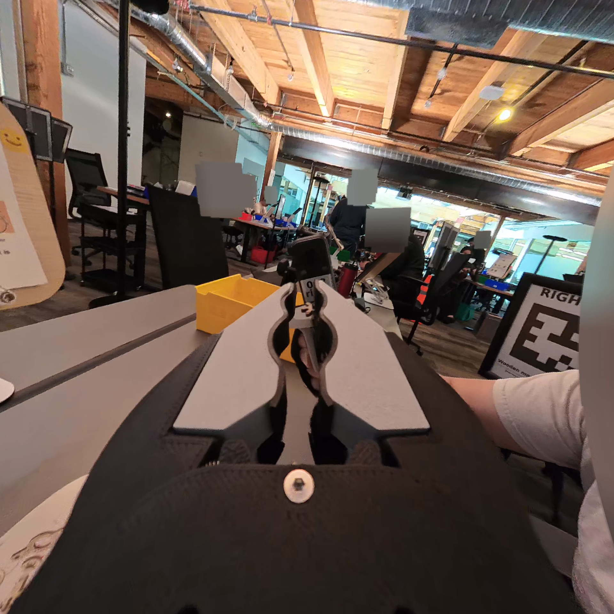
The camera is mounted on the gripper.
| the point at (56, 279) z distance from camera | 331 mm |
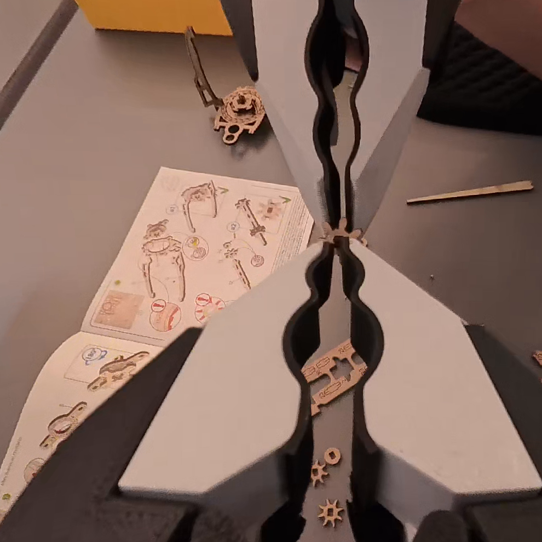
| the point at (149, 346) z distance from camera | 318 mm |
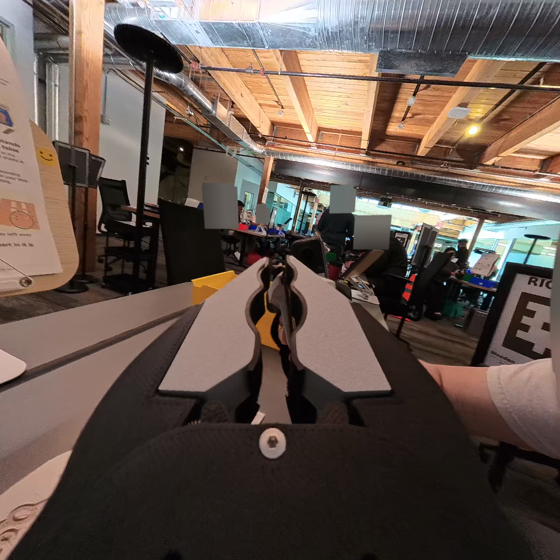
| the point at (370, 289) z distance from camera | 1536 mm |
